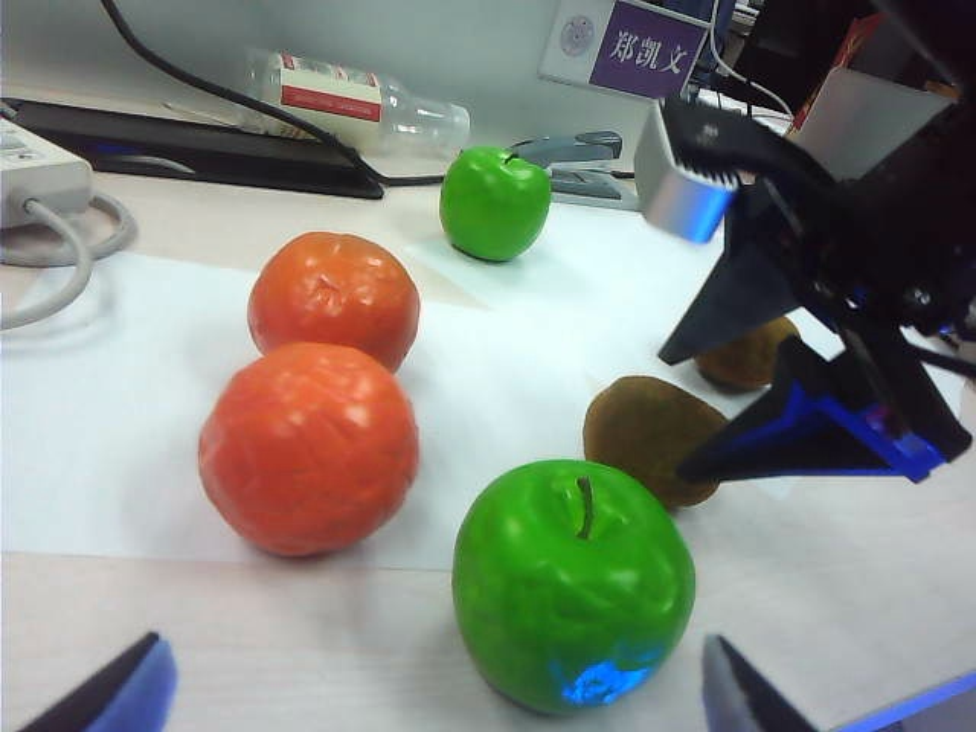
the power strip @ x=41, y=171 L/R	Left
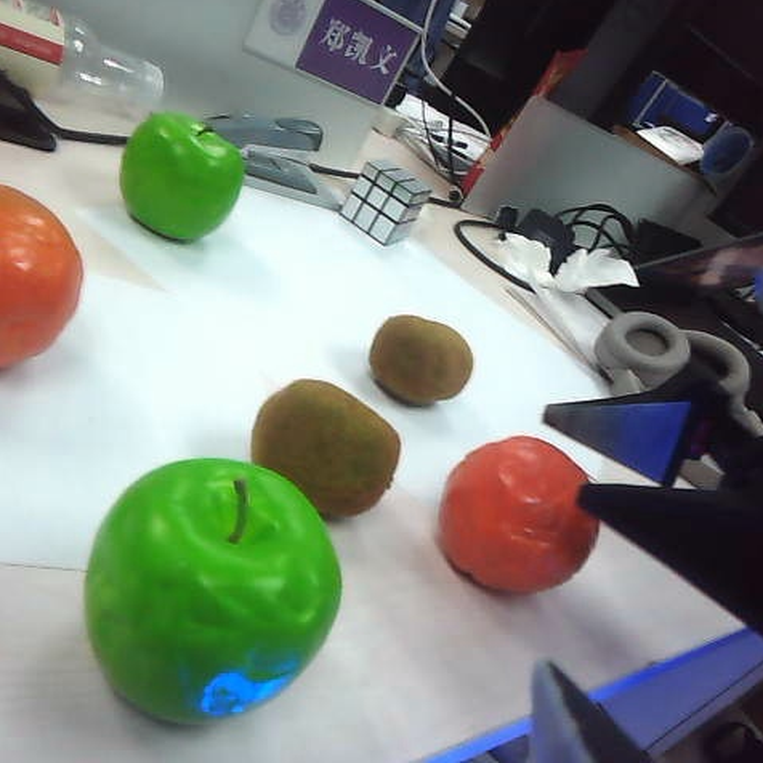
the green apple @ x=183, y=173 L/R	Left
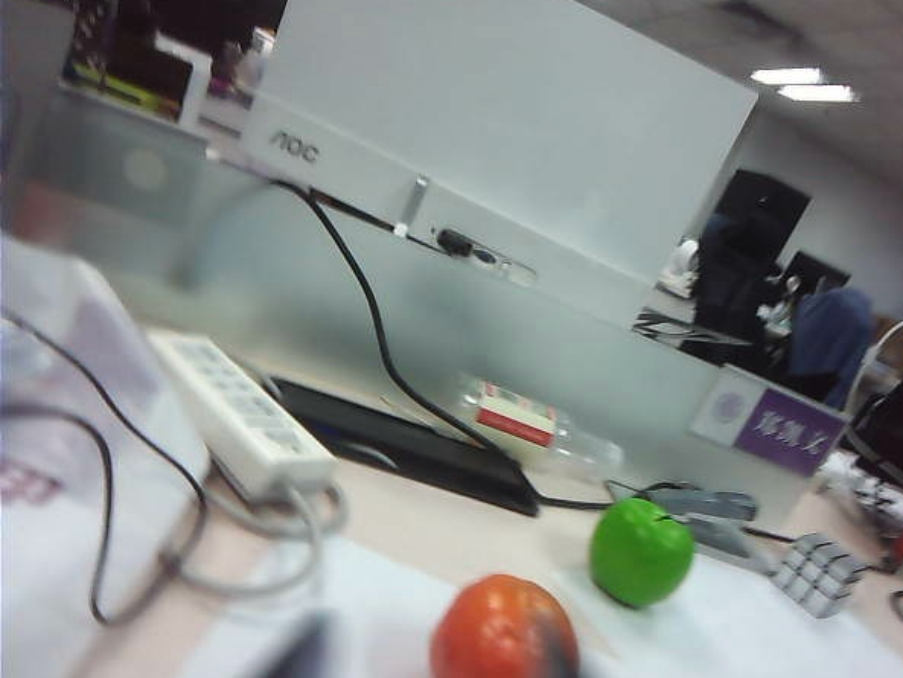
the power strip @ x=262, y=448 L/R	Left
